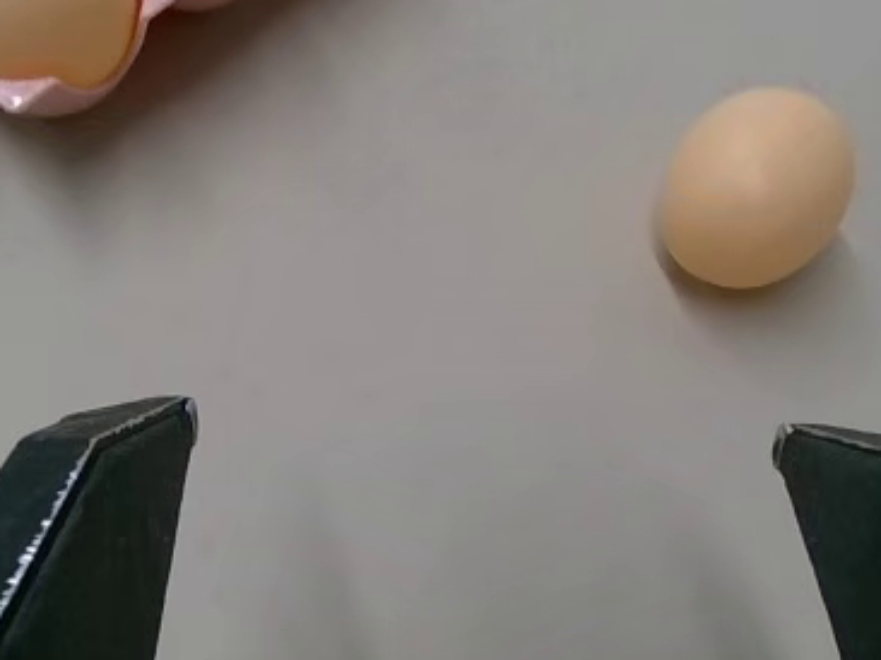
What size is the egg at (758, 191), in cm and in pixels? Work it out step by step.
Physical span ≈ 4.3 cm
Endpoints: (726, 288), (792, 90)
Span in pixels = √((792 - 726)² + (288 - 90)²) = 209 px
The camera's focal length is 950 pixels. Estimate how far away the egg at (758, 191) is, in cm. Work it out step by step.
Depth = focal length · physical span / span in pixels = 950 · 4.3 / 209 = 19.5 cm
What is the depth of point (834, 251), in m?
0.214
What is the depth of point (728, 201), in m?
0.190
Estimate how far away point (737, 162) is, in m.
0.189
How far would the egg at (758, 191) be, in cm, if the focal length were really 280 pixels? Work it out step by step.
Depth = focal length · physical span / span in pixels = 280 · 4.3 / 209 = 5.8 cm
